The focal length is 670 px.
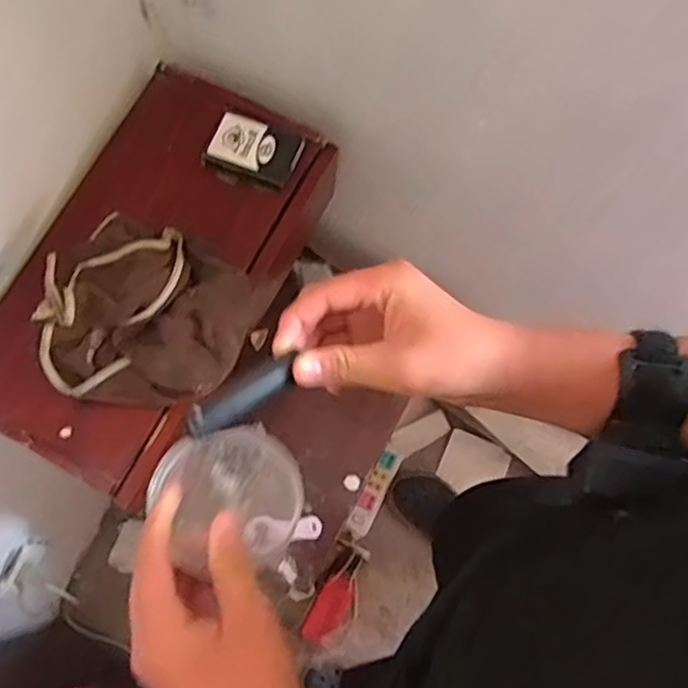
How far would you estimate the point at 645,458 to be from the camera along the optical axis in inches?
14.53

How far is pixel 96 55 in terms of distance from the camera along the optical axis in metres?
0.641

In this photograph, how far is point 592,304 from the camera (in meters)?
0.829

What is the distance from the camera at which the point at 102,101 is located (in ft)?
2.168

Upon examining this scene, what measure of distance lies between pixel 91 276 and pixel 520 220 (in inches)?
18.15

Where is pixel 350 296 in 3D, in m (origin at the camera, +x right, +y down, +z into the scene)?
(0.003, -0.027, 0.384)

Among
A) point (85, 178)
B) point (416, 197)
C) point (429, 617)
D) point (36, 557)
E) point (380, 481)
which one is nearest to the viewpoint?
point (429, 617)

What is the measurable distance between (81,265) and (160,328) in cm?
10.7

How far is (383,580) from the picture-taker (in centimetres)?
124.2

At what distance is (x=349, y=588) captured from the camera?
47.49 inches

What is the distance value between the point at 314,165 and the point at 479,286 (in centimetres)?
29.2

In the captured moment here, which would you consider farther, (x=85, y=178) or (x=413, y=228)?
(x=413, y=228)

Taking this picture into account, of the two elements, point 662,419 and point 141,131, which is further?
point 141,131

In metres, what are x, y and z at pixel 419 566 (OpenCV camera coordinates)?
(0.140, 0.421, 1.260)

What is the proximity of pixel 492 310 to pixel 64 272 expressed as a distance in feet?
1.776

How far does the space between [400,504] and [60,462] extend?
79.7 centimetres

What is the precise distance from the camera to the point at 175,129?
68.7 centimetres

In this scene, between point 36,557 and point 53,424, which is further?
point 36,557

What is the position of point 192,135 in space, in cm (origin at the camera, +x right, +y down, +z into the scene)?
(-15.6, -21.2, 69.0)

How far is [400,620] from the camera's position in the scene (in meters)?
1.225

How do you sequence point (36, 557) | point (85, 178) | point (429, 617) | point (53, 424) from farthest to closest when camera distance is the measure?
point (36, 557) → point (85, 178) → point (53, 424) → point (429, 617)

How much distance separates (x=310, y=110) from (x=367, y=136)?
0.227ft

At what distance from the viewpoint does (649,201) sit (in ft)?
2.196
